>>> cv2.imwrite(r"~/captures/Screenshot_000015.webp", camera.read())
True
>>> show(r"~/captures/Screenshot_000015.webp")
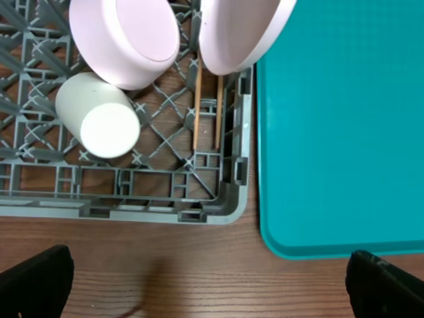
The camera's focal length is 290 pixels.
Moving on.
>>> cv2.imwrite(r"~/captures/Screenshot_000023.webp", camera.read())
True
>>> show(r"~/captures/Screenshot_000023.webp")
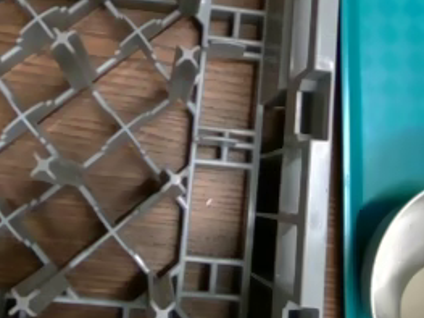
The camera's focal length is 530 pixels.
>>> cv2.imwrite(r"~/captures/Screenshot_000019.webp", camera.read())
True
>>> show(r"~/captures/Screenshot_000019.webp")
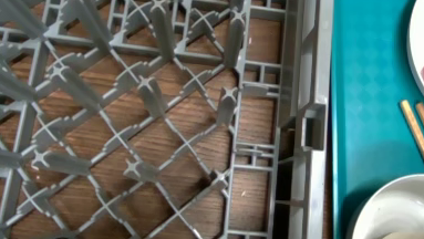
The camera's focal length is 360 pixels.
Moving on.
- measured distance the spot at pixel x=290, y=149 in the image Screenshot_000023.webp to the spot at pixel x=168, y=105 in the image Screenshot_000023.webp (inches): 3.5
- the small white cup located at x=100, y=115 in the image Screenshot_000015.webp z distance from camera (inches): 10.2
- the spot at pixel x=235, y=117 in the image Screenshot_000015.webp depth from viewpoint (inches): 13.2
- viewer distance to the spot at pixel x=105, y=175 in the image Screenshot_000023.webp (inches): 11.7
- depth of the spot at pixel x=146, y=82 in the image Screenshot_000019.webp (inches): 8.9
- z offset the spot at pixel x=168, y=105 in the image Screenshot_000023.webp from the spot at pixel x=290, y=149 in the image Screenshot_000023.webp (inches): 2.4
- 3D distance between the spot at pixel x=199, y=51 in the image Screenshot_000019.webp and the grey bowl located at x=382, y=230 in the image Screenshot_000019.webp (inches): 8.8
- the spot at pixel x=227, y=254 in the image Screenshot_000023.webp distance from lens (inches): 11.7
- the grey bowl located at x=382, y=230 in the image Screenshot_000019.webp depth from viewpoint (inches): 11.6
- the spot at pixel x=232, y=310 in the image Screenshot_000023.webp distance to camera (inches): 11.5
